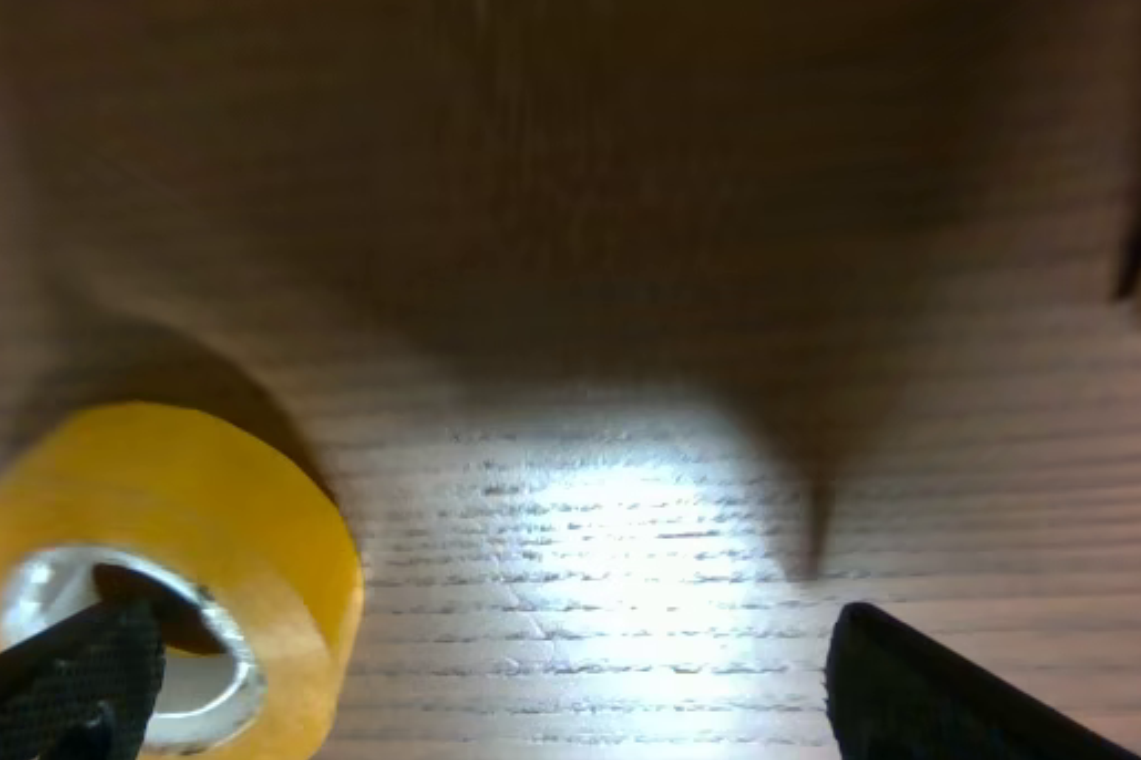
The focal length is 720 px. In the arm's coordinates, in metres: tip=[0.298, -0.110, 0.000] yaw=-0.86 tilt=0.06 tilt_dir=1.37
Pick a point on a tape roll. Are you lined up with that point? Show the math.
Tape roll: at (149, 493)
Spot straight below the gripper: (484, 580)
Offset right in the picture ≈ -0.038 m
Offset up in the picture ≈ 0.023 m
Picture right, in the arm's axes = (cos(yaw), sin(yaw)) = (cos(-0.86), sin(-0.86)) = (0.652, -0.758)
Picture up, in the arm's axes = (-sin(yaw), cos(yaw)) = (0.758, 0.652)
Move = offset right · picture right + offset up · picture up = -0.038 · (0.652, -0.758) + 0.023 · (0.758, 0.652) = (-0.007, 0.044) m
Goal = tip + move = (0.298, -0.110) + (-0.007, 0.044) = (0.291, -0.066) m
Length of the move = √((-0.007)² + 0.044²) = 0.045 m
Lined up (within 0.02 m)? 0.045 ≥ 0.02, so no
